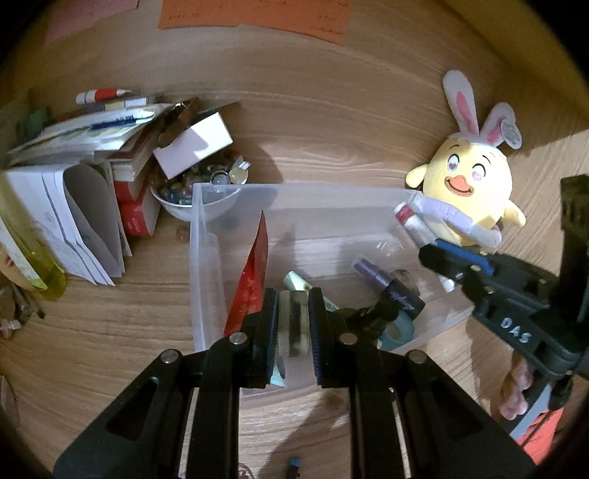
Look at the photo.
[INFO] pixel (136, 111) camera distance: 120 mm
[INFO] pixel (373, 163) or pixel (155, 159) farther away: Pixel (373, 163)
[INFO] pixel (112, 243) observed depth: 158 mm
